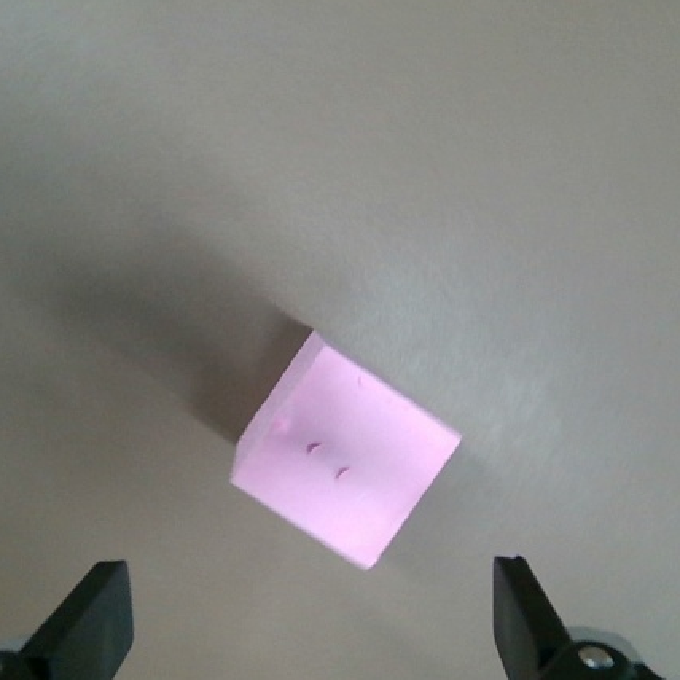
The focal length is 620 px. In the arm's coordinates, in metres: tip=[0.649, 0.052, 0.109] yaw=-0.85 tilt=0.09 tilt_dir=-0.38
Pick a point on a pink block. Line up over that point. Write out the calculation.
Pink block: pixel (341, 454)
Going straight down, the gripper lands at: (310, 497)
Offset right in the picture ≈ 0.012 m
Offset up in the picture ≈ 0.015 m
Picture right, in the arm's axes = (cos(yaw), sin(yaw)) = (cos(-0.85), sin(-0.85)) = (0.660, -0.751)
Picture up, in the arm's axes = (-sin(yaw), cos(yaw)) = (0.751, 0.660)
Move = offset right × picture right + offset up × picture up = 0.012 × (0.660, -0.751) + 0.015 × (0.751, 0.660) = (0.019, 0.001) m
New position = tip + move = (0.649, 0.052) + (0.019, 0.001) = (0.668, 0.053) m
Distance to move = √(0.019² + 0.001²) = 0.019 m
Lined up before the move (within 0.02 m)? 0.019 < 0.02, so yes
